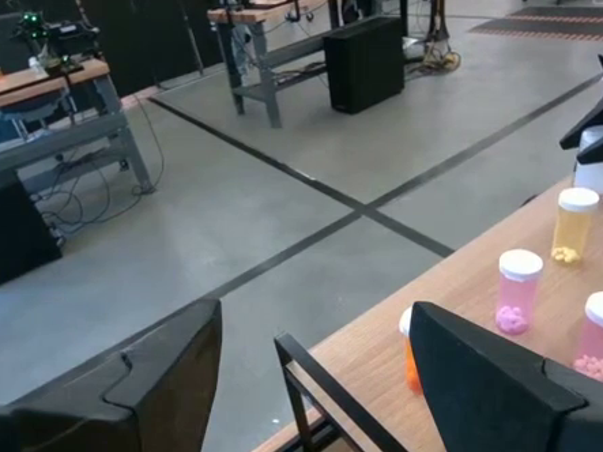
Can you see whether the pink medicine bottle at (x=519, y=262) or the yellow bottle at (x=579, y=199) is farther from the camera? Answer: The yellow bottle
How long is the yellow bottle at (x=579, y=199), as best you can tell? Use centimeters. Answer: Approximately 6cm
